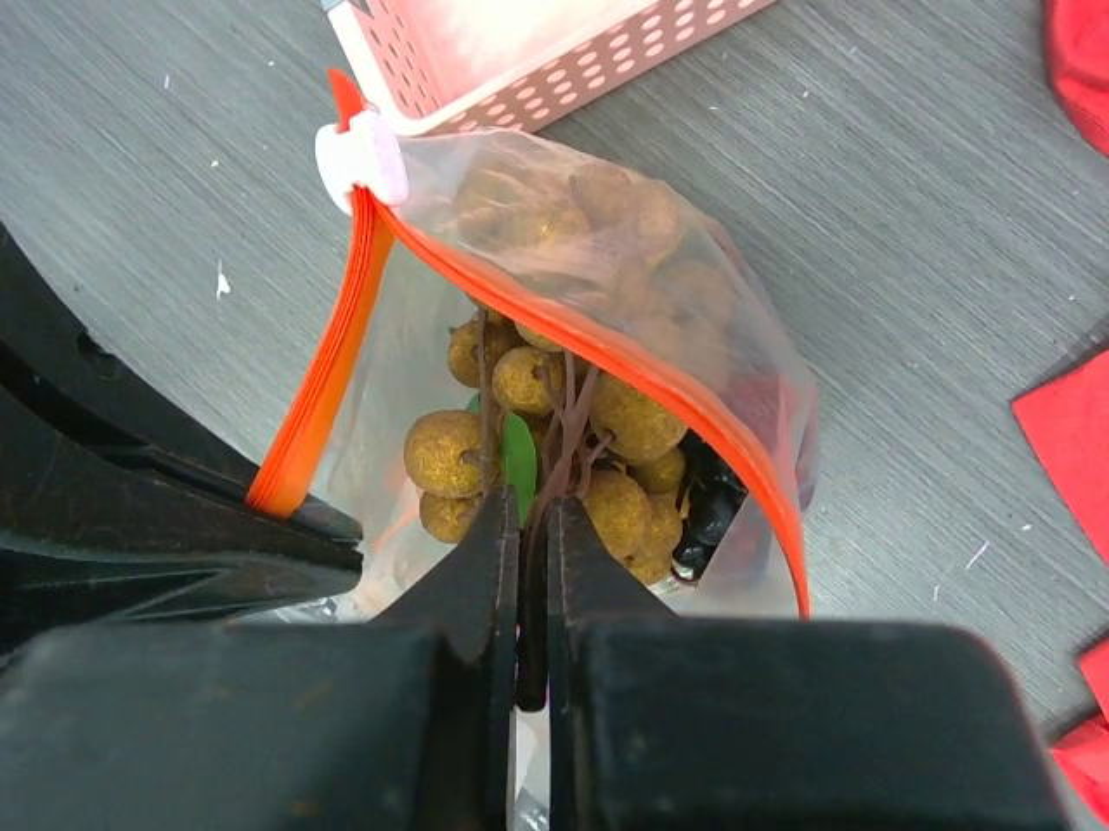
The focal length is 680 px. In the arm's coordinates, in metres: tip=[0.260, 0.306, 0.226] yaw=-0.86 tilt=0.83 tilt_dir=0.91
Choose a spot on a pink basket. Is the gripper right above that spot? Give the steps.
Pink basket: at (444, 64)
Spot straight below the gripper: (627, 432)
Offset right in the picture ≈ -0.095 m
Offset up in the picture ≈ 0.191 m
Picture right, in the arm's axes = (cos(yaw), sin(yaw)) = (cos(-0.86), sin(-0.86)) = (0.652, -0.758)
Picture up, in the arm's axes = (-sin(yaw), cos(yaw)) = (0.758, 0.652)
Move = offset right × picture right + offset up × picture up = -0.095 × (0.652, -0.758) + 0.191 × (0.758, 0.652) = (0.083, 0.197) m
New position = tip + move = (0.260, 0.306) + (0.083, 0.197) = (0.343, 0.503) m
Distance to move = √(0.083² + 0.197²) = 0.214 m
Lined up (within 0.02 m)? 0.214 ≥ 0.02, so no
